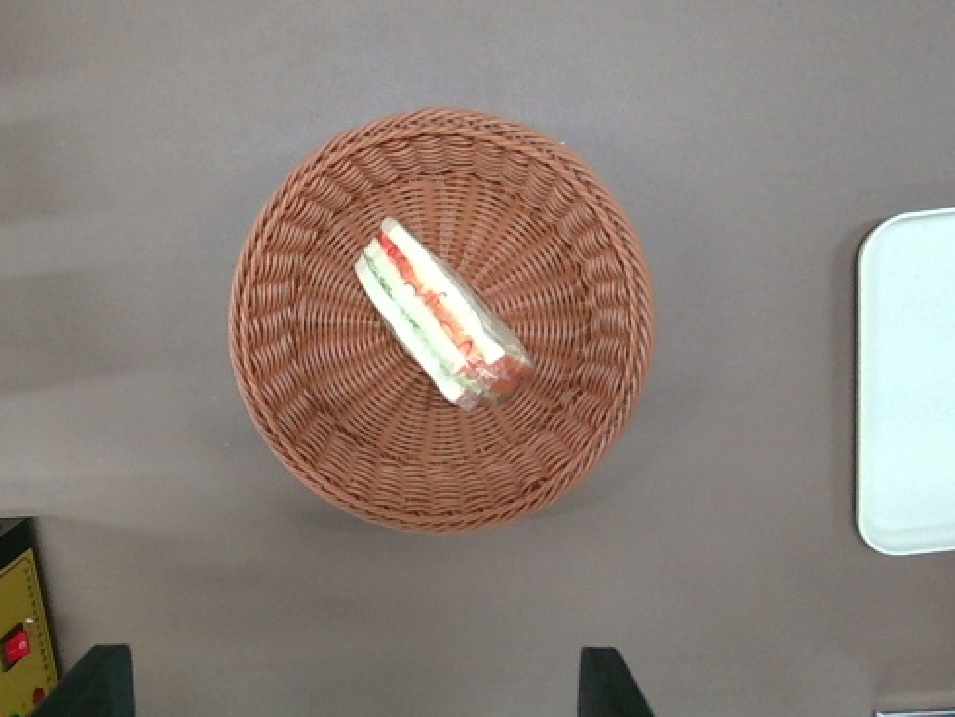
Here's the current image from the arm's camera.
In the gripper frame, the vertical correction needed to align with the basket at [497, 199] is 142mm up.
Along the tool axis, the basket sits beyond the tool tip by 406mm.
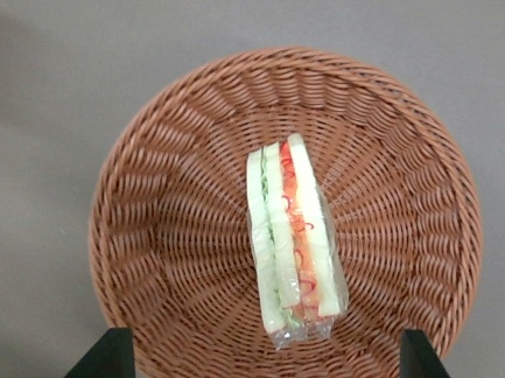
Along the tool axis, the basket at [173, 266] sits beyond the tool tip by 211mm.
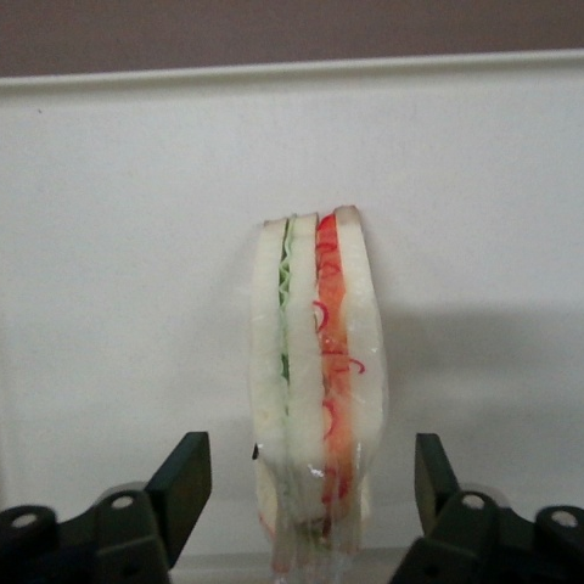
Along the tool axis, the tray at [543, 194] sits beyond the tool tip by 80mm.
